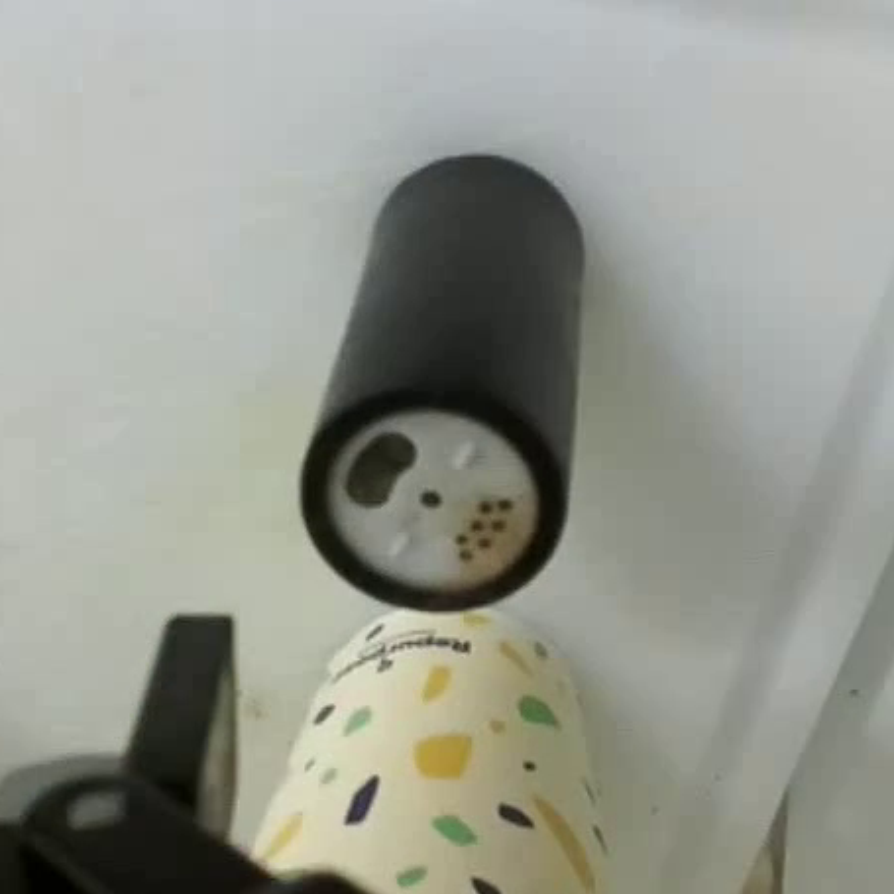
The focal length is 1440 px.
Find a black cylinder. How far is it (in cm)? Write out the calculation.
Pixel: (435, 474)
Endpoints: (333, 372), (574, 392)
Size in pixels = sqrt((574 - 333)**2 + (392 - 372)**2) = 242 px
Physical size ~ 3.5 cm
Distance = focal length * physical size / size in pixels = 1440 * 3.5 / 242 = 20.8 cm
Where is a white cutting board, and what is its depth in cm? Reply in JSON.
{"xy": [6, 97], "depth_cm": 27.5}
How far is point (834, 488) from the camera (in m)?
0.295
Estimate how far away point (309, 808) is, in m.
0.269
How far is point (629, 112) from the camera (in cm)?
26.0
